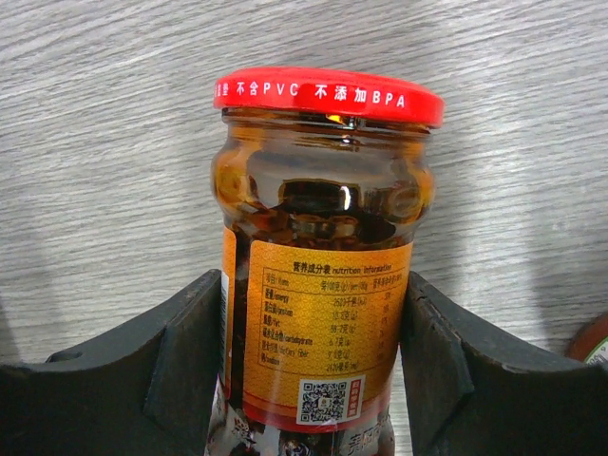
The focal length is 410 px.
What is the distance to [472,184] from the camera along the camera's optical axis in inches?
5.88

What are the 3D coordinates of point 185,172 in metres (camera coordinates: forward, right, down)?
(0.173, -0.049, -0.023)

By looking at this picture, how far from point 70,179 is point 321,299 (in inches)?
5.68

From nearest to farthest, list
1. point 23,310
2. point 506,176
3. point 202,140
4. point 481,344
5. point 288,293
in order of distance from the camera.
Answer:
point 481,344
point 288,293
point 506,176
point 202,140
point 23,310

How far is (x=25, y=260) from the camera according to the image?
0.656 feet

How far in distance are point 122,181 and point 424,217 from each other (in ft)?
0.44

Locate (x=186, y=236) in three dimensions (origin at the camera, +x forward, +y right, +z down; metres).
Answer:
(0.179, -0.051, 0.003)

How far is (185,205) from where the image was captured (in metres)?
0.18

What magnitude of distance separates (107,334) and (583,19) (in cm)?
16.9

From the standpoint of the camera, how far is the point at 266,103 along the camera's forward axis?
3.60 inches

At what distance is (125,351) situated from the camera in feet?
0.25

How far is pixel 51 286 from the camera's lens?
0.654ft

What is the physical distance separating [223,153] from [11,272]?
0.16 meters

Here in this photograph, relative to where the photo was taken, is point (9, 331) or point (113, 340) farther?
point (9, 331)

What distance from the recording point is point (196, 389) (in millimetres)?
110

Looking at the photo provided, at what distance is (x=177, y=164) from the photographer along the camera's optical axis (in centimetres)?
17.3

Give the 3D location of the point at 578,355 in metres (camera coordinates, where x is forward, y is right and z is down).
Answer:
(0.142, 0.098, 0.046)

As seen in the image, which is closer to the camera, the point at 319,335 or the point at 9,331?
the point at 319,335

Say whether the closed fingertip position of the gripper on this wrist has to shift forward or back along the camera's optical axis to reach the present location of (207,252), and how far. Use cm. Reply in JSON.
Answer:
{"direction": "forward", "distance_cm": 2.9}

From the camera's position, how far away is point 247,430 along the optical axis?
0.11 m

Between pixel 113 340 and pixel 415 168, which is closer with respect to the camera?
pixel 113 340

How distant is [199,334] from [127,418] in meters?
0.04

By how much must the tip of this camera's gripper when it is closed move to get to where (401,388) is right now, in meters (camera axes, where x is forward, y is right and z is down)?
(0.021, 0.039, 0.049)

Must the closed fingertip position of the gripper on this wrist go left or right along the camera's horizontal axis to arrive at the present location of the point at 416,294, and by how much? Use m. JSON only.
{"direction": "right", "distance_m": 0.031}

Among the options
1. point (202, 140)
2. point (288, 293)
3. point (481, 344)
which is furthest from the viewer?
point (202, 140)

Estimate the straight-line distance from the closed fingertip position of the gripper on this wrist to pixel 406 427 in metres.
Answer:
0.08

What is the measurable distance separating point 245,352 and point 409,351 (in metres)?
0.05
